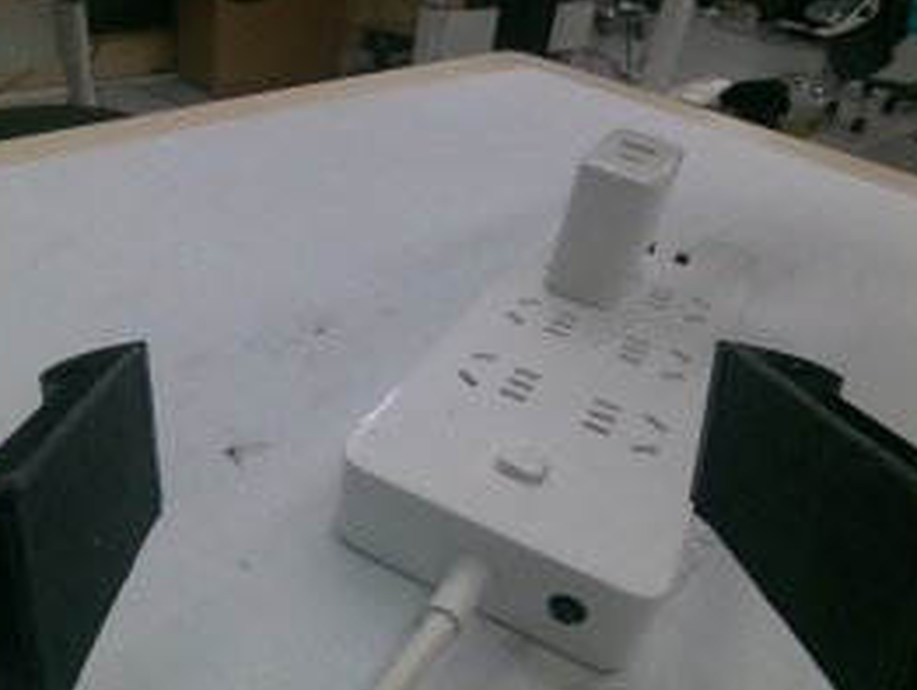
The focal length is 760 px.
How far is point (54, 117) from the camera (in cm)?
110.6
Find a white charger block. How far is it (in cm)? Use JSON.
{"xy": [631, 162], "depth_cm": 25.0}
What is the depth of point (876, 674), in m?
0.07
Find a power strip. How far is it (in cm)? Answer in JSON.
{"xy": [523, 457], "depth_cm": 19.5}
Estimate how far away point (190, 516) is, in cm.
21.1
